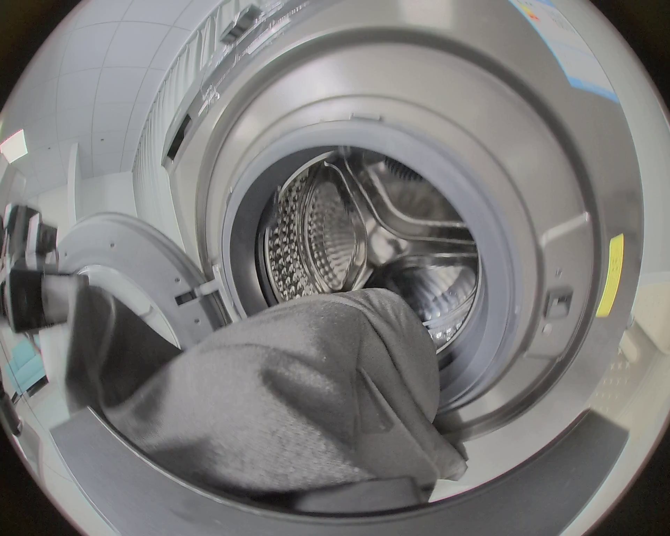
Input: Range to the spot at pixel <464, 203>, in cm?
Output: 8.9 centimeters.
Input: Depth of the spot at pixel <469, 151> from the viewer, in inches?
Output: 3.2 inches.
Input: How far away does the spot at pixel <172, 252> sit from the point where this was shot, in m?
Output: 0.214 meters.
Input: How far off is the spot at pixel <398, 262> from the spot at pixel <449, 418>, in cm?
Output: 32.7 centimeters.
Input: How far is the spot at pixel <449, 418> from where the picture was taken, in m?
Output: 0.137 meters.
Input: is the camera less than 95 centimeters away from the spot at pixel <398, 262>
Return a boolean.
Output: True
